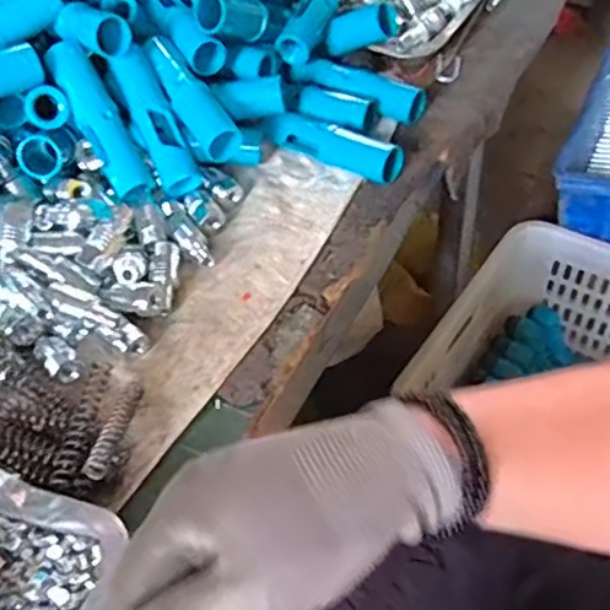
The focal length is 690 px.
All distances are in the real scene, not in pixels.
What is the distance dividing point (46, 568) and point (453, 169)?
0.441m

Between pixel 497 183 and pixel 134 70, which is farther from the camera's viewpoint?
pixel 497 183

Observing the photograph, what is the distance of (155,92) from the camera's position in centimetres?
53.6

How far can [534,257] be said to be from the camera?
97.1 cm

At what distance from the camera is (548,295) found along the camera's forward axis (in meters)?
1.009

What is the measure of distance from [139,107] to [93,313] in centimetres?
18.2

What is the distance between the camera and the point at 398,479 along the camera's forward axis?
0.839ft

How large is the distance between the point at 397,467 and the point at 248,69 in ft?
1.393

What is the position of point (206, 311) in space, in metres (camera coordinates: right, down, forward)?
(-0.067, 0.004, 0.473)

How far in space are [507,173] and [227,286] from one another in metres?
1.221

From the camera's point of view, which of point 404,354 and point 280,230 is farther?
point 404,354

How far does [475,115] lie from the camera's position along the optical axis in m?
0.616

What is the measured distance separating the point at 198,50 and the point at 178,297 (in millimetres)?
210

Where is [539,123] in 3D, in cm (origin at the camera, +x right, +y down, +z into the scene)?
(56.0, -43.3, 167.3)

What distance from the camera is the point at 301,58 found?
60.0 centimetres

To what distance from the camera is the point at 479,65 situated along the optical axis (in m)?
0.657

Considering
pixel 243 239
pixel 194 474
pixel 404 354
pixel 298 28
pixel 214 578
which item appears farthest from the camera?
pixel 404 354

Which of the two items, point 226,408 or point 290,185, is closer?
point 226,408

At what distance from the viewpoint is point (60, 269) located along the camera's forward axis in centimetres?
46.6

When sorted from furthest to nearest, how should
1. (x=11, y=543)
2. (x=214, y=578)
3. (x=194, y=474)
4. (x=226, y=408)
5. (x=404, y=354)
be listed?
1. (x=404, y=354)
2. (x=226, y=408)
3. (x=11, y=543)
4. (x=194, y=474)
5. (x=214, y=578)

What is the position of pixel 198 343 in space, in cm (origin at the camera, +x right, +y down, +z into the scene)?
(-7.1, 2.5, 45.4)

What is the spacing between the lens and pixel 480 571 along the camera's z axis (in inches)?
16.76

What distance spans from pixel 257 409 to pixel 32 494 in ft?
0.439
